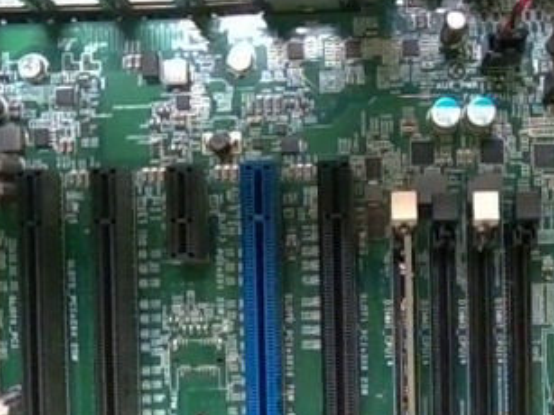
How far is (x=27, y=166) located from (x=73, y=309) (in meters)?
0.042

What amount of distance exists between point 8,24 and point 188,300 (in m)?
0.094

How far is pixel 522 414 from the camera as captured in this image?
0.598 feet

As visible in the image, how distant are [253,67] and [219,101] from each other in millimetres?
13

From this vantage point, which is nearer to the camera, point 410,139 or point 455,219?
point 455,219

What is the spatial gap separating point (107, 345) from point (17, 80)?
0.079 meters

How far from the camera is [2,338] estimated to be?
0.679ft

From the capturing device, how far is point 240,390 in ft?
0.644

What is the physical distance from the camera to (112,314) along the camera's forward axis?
0.196 metres

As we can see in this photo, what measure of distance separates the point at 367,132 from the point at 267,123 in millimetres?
28

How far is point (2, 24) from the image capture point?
21.6 centimetres

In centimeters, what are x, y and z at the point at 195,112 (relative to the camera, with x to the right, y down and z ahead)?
(-2.2, -2.6, 20.5)

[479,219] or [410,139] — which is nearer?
[479,219]

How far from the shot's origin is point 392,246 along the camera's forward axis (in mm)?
191

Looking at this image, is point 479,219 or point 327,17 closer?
point 479,219

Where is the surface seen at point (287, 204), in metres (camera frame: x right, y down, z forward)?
(0.003, -0.001, 0.199)

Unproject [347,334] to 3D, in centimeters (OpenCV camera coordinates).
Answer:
(1.9, 3.4, 18.6)

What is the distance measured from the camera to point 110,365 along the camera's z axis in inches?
7.73

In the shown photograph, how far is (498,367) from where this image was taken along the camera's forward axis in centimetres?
18.5

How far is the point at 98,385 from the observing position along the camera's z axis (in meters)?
0.197

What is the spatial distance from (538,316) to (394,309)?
4.0cm
